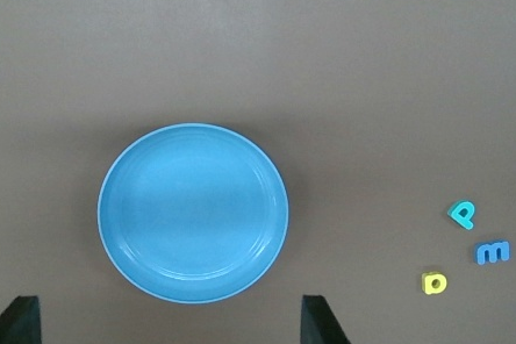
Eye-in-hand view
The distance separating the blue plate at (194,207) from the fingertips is 12.6 inches.
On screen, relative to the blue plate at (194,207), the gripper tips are lower.
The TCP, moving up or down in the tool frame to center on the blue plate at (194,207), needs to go 1.7 inches down.
